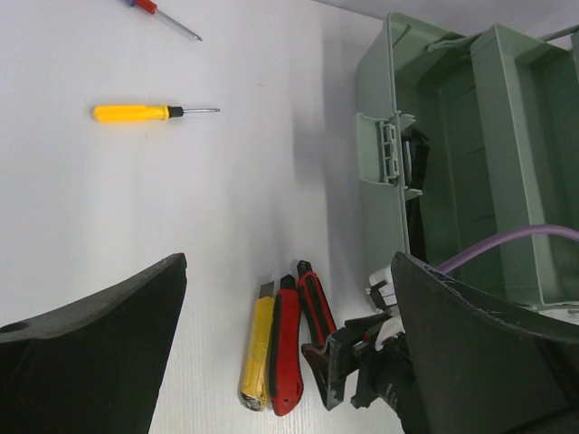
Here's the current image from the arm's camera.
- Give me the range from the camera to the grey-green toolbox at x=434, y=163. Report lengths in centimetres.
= 59.5
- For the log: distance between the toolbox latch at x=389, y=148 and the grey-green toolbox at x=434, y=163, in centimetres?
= 18.9
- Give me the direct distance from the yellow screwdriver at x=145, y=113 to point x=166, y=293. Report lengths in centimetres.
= 35.6
